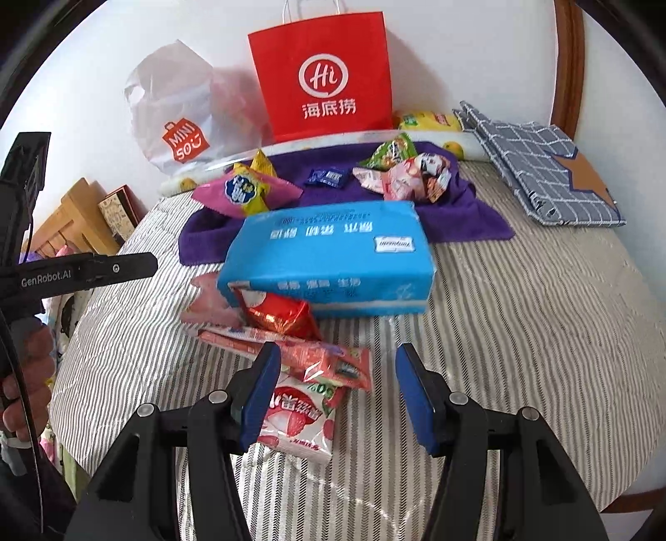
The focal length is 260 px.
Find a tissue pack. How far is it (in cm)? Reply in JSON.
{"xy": [333, 258], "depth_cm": 17.0}
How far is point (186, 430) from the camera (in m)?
0.06
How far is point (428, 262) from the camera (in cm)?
16.1
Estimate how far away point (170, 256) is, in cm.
30.4
